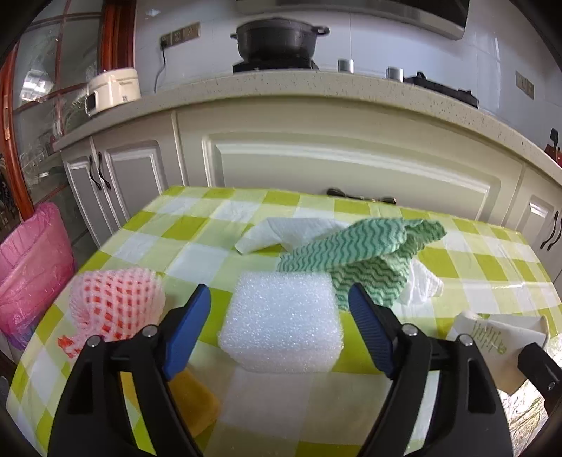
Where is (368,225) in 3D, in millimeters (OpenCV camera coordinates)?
(63, -4, 147)

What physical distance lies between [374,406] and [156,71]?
1369mm

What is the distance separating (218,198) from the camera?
0.350m

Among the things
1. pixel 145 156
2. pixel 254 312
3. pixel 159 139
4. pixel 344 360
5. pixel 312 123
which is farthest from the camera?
pixel 145 156

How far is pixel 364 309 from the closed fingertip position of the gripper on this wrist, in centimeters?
5.4

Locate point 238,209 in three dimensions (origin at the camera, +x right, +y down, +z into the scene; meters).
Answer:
(-0.062, -0.032, 0.318)

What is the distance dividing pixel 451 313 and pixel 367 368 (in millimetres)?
112

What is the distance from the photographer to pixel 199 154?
1.301 ft

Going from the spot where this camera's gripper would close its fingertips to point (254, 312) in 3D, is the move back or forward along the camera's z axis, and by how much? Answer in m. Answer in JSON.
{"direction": "back", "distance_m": 0.019}

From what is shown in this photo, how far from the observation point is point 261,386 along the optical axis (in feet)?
0.408

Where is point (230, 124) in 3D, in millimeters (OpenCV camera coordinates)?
(-88, -191, 346)

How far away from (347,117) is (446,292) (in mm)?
279

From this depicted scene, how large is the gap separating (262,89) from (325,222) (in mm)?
233

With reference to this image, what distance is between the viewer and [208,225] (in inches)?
11.35

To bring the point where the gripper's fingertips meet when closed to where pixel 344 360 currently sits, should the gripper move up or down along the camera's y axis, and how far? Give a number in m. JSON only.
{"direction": "down", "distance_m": 0.063}

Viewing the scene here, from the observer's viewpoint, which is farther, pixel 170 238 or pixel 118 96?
pixel 118 96

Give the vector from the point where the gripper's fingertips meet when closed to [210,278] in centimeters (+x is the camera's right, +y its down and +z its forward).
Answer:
(-7.0, 1.3, 7.9)

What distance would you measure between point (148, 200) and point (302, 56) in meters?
0.569

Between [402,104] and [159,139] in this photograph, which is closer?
[402,104]

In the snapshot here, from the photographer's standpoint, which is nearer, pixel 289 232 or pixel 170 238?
pixel 289 232

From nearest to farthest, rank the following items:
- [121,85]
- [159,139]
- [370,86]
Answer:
[370,86], [159,139], [121,85]

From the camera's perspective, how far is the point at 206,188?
38.5cm

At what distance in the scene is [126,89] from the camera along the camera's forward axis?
0.611 meters

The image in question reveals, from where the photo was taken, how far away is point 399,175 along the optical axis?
325mm

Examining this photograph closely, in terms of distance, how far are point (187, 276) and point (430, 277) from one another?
249 millimetres

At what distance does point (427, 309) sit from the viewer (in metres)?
0.166

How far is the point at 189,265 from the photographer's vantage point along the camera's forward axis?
0.223 m
